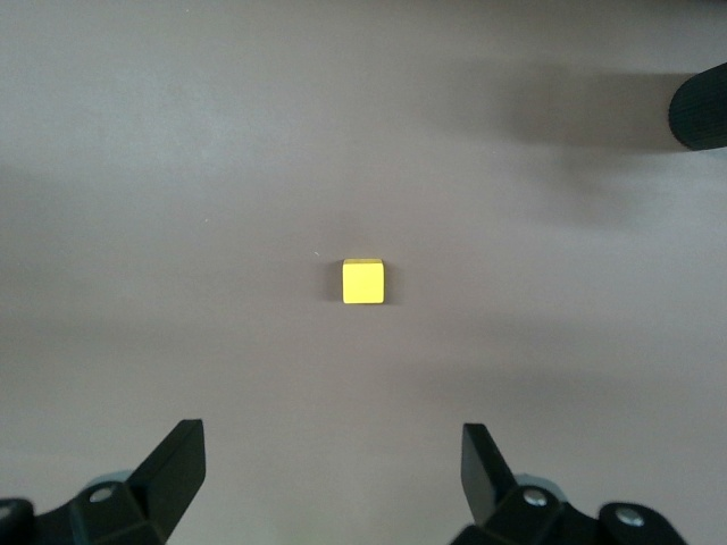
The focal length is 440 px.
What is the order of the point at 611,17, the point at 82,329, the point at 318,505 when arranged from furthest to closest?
1. the point at 318,505
2. the point at 82,329
3. the point at 611,17

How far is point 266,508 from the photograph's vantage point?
0.642m

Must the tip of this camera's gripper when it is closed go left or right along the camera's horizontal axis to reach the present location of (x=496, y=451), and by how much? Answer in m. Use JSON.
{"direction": "right", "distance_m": 0.050}

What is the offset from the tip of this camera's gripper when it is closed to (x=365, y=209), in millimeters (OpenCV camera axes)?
(9, -144, 408)

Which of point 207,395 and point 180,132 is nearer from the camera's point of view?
point 180,132

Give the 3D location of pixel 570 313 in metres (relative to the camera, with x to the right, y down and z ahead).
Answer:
(0.279, 0.054, 0.597)

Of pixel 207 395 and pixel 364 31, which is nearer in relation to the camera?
pixel 364 31

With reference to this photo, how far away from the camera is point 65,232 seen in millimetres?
574

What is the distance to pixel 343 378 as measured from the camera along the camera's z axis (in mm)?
610

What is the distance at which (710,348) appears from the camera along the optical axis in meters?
0.607

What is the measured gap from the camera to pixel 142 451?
62.6 cm

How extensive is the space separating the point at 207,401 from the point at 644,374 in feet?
2.019

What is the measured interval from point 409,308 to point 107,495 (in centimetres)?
50.1

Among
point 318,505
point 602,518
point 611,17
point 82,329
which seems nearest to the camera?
point 602,518

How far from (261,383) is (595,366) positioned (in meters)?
0.466

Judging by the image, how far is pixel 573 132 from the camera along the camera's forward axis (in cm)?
55.8

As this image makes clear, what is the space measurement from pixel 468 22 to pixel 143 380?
63.7 centimetres

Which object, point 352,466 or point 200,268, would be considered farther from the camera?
point 352,466

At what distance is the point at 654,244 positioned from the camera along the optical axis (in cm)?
58.2

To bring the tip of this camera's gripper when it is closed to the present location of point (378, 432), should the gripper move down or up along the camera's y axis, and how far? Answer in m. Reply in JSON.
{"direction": "down", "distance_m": 0.165}

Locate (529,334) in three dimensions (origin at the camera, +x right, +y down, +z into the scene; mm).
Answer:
(224, 82, 601)

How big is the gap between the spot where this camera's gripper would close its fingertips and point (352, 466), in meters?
0.516

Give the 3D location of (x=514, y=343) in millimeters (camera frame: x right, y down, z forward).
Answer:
(203, 95, 603)

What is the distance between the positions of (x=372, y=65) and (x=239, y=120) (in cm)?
18.0

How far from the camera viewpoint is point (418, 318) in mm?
597

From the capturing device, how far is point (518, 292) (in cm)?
59.1

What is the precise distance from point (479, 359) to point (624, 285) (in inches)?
8.60
